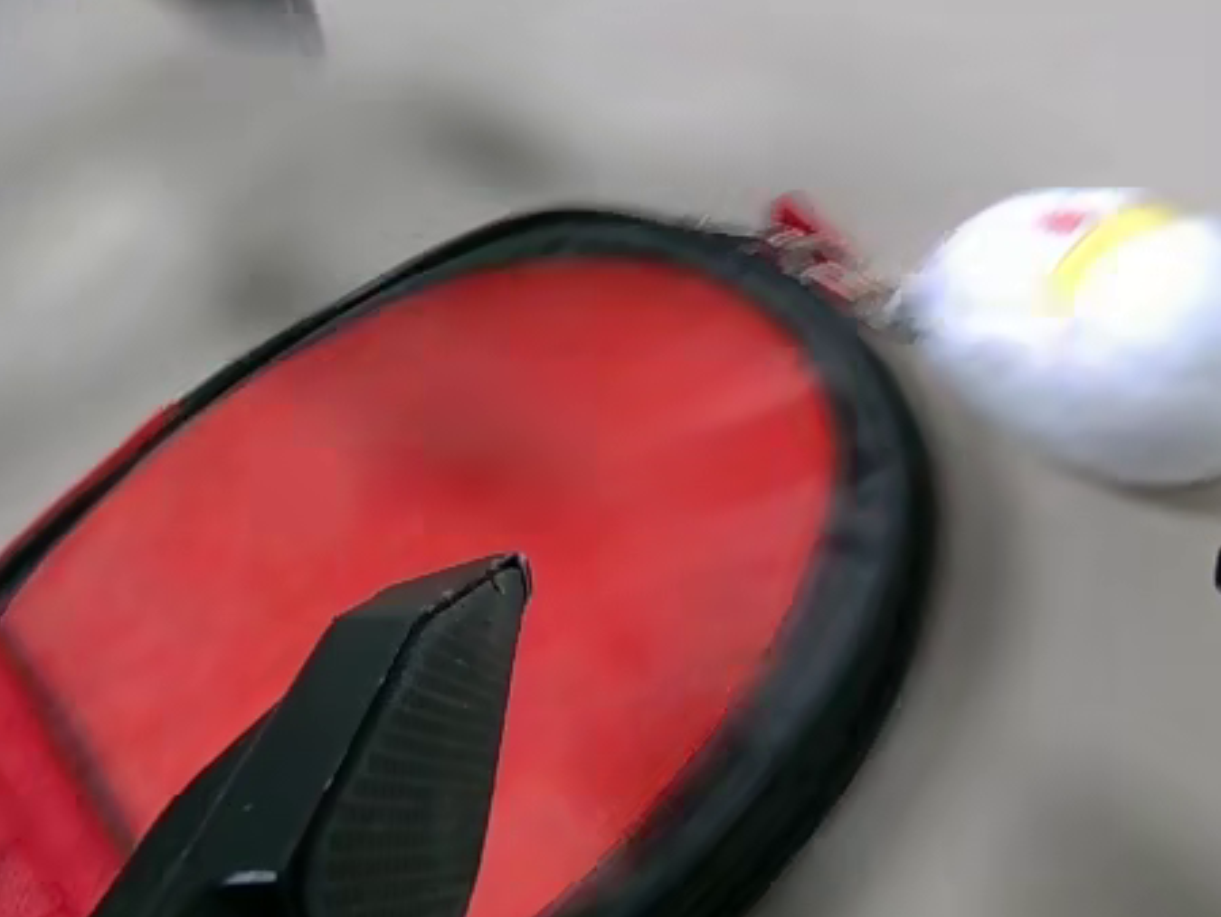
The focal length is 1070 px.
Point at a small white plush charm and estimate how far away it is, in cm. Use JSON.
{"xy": [1116, 326], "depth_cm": 16.3}
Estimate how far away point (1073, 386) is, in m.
0.168
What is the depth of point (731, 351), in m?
0.208
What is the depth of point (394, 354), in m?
0.238
